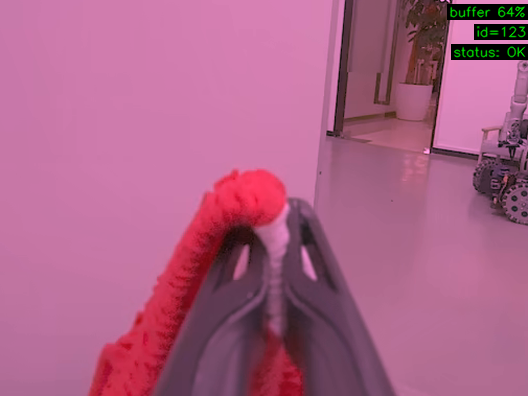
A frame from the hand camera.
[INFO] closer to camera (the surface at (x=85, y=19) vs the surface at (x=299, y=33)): The surface at (x=85, y=19).
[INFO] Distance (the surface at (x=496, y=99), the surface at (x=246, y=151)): 323.6 cm.
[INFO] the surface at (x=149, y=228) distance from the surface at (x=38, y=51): 29.2 cm.
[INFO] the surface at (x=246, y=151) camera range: 88.7 cm.
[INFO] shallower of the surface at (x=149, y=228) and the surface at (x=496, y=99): The surface at (x=149, y=228).
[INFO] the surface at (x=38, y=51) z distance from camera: 55.2 cm.
